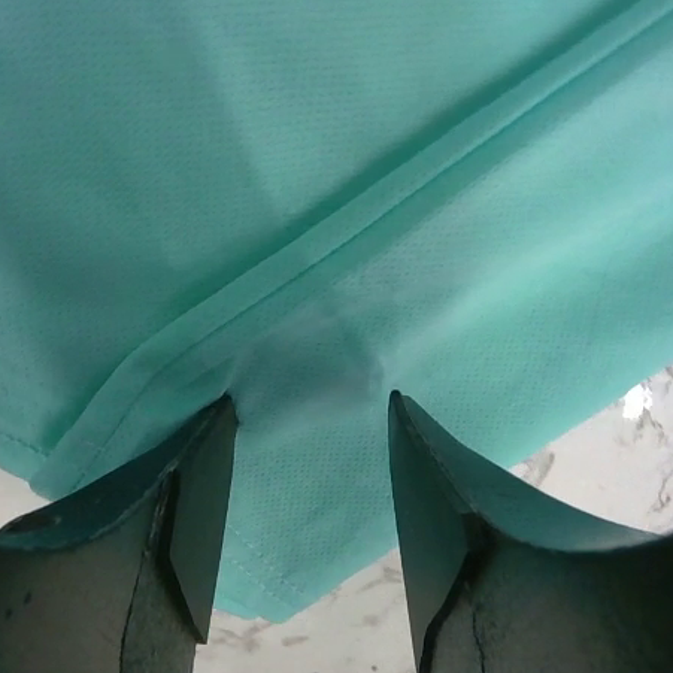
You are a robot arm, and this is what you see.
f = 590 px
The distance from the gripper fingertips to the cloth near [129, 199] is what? 6.6 centimeters
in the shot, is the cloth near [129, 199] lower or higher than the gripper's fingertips higher
